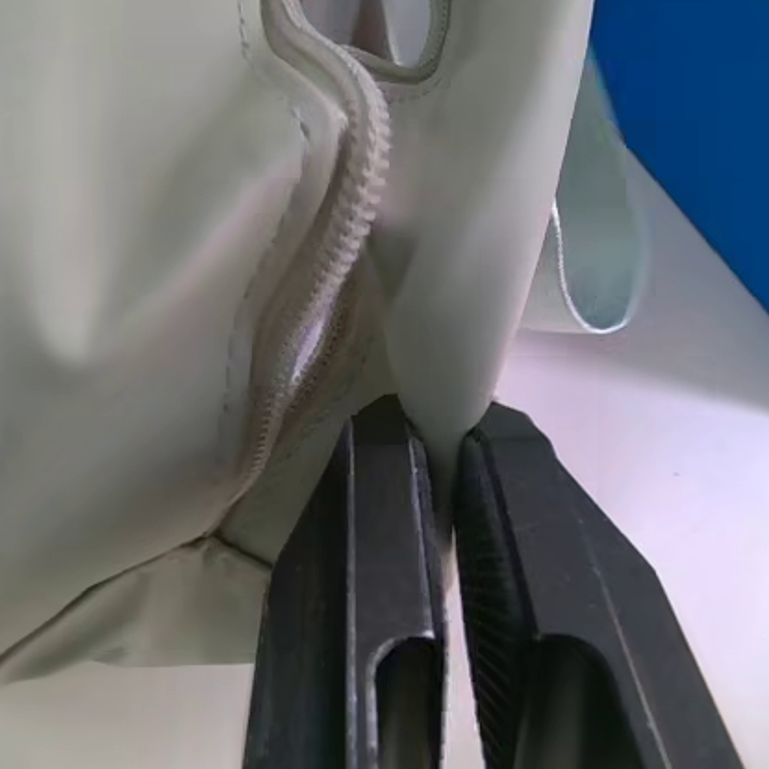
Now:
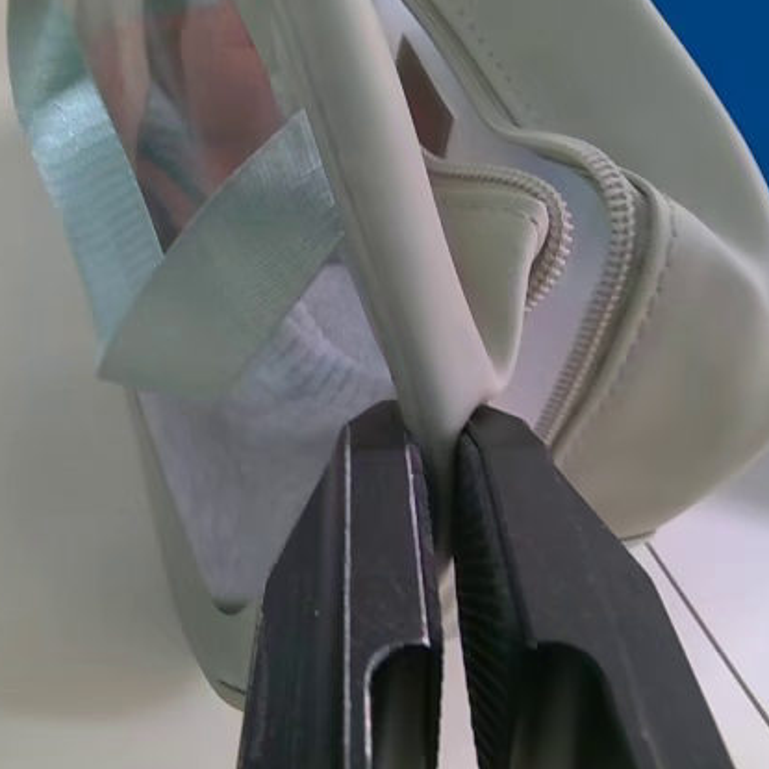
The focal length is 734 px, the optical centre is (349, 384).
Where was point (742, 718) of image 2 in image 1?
hidden
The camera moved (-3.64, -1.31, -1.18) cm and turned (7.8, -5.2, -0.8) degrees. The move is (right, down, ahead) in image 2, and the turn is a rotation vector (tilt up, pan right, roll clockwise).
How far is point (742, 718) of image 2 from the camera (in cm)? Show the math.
Match in image 1: hidden, so can't triangulate
Depth ≈ 22.6 cm
